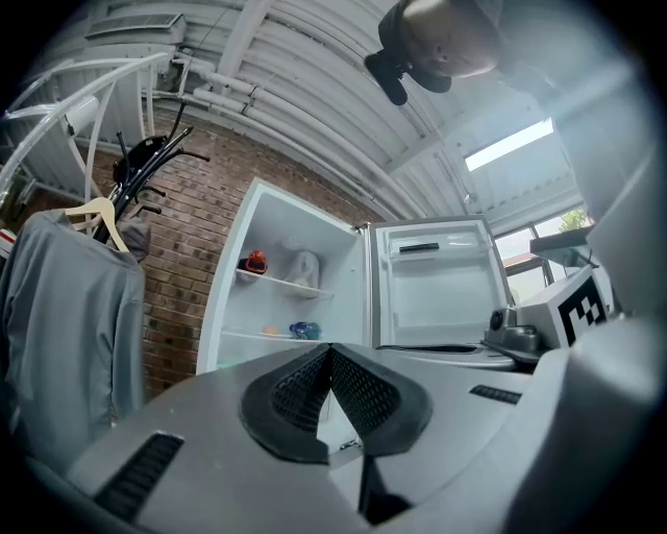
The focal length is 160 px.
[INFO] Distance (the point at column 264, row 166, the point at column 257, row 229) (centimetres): 91.0
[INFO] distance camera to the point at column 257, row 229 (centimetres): 60.6
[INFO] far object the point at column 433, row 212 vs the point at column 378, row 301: point at column 433, row 212
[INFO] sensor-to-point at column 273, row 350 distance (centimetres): 69.1
